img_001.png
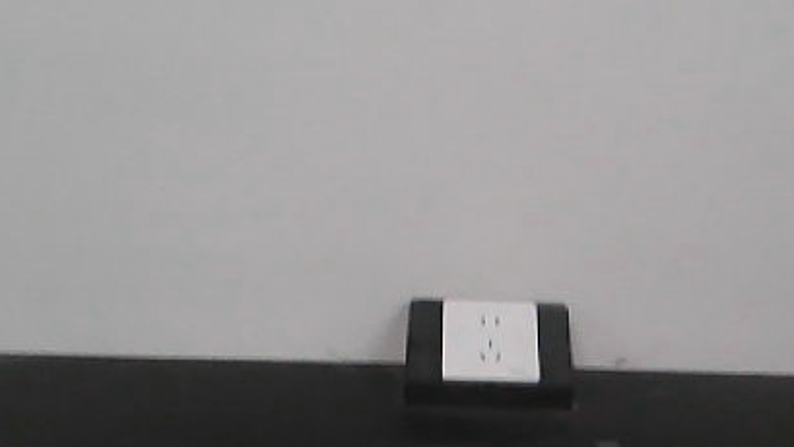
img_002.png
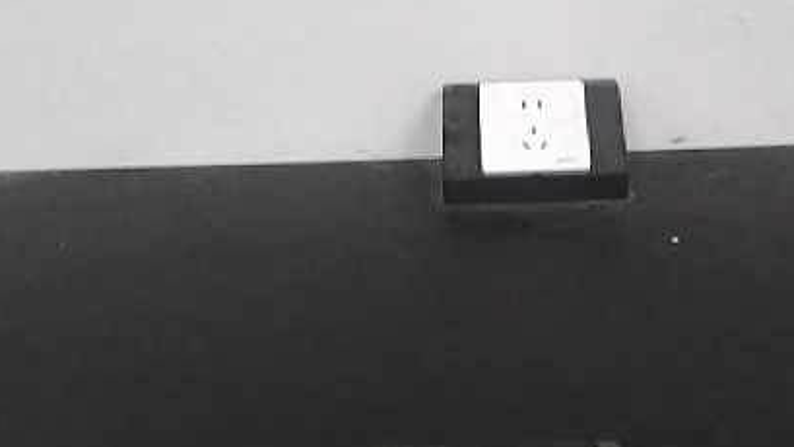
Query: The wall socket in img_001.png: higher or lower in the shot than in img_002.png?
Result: Lower
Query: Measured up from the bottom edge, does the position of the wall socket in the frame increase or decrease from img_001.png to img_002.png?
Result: Increase
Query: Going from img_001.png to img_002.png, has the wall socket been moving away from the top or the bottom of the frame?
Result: The bottom
